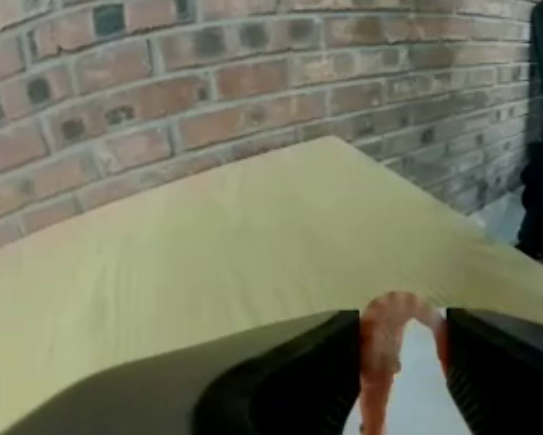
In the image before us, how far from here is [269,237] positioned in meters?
0.296

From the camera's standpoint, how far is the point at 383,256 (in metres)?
0.228

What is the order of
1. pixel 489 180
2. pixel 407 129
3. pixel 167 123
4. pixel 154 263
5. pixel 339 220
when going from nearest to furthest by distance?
pixel 339 220 < pixel 154 263 < pixel 167 123 < pixel 407 129 < pixel 489 180

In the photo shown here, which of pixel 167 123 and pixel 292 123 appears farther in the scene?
pixel 292 123

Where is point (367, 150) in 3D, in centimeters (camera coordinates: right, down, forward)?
(18.4, -13.3, 53.6)

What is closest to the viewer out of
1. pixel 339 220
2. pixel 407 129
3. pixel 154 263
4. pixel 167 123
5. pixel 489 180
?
pixel 339 220

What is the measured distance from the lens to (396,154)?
55.8 centimetres

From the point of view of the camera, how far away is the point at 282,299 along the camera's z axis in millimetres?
226

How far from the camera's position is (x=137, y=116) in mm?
417

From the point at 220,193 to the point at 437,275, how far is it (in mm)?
291

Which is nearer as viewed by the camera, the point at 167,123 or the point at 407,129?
the point at 167,123

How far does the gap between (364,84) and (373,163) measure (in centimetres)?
19.5

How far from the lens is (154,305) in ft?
0.858

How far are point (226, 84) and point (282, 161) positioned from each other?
0.472ft

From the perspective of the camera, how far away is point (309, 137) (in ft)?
1.619

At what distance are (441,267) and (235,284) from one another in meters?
0.169

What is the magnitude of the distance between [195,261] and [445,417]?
242mm

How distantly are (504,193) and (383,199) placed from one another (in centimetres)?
81.3

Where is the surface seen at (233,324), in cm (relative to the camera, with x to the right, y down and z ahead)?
(-3.0, 7.8, 22.1)

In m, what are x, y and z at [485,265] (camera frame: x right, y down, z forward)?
(0.159, 0.045, 0.179)

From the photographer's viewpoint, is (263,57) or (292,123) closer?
(263,57)

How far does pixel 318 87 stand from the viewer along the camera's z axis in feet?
1.476

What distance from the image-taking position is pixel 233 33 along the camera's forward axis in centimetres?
38.3
